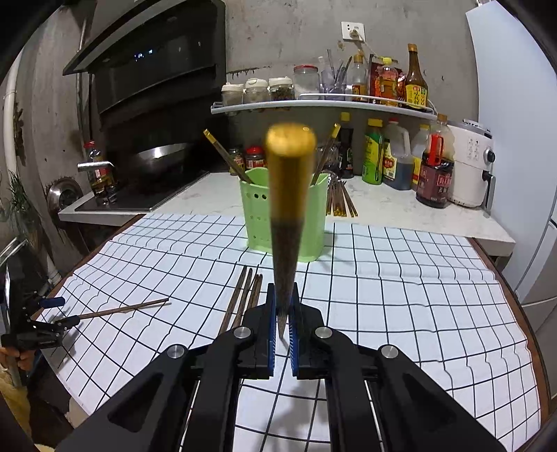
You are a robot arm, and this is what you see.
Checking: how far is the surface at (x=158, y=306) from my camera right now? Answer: The estimated depth of the surface at (x=158, y=306) from the camera is 27.5 cm.
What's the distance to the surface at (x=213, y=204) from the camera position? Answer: The depth at the surface at (x=213, y=204) is 60.5 cm.
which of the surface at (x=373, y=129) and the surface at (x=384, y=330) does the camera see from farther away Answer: When the surface at (x=373, y=129) and the surface at (x=384, y=330) are compared by camera distance, the farther is the surface at (x=373, y=129).
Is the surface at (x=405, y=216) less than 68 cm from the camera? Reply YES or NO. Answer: YES.
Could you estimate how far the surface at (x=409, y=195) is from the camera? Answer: Seen from the camera, the surface at (x=409, y=195) lies at a depth of 62.6 cm.
